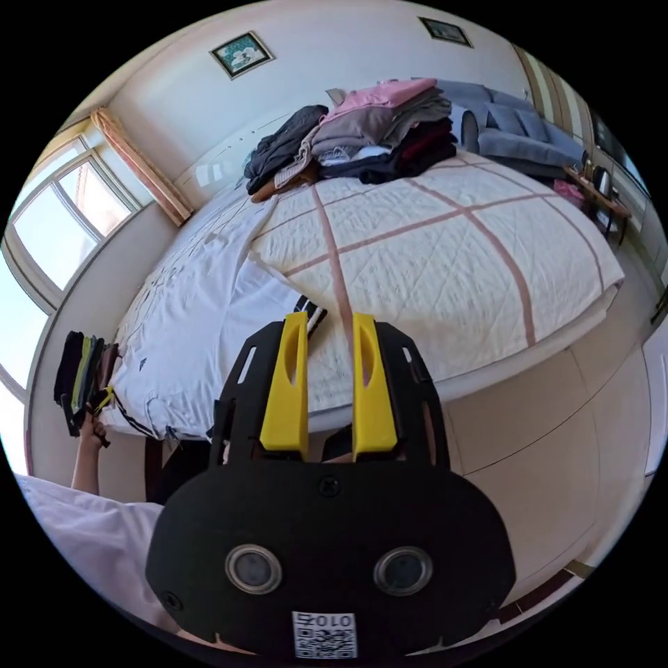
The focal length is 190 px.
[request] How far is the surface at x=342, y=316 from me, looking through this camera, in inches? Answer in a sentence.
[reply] From the viewpoint of this photo, the surface at x=342, y=316 is 7.4in away.
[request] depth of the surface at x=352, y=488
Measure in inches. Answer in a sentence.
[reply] The surface at x=352, y=488 has a depth from the camera of 1.7in.
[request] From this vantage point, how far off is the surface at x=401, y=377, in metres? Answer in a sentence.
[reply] From the lens, the surface at x=401, y=377 is about 0.080m away.
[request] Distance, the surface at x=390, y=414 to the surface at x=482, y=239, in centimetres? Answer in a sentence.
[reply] As the crow flies, the surface at x=390, y=414 to the surface at x=482, y=239 is 20.9cm.
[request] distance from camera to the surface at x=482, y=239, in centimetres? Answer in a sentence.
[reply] The estimated depth of the surface at x=482, y=239 from the camera is 15.3cm.
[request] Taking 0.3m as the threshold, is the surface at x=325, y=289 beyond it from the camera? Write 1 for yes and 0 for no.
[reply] 0
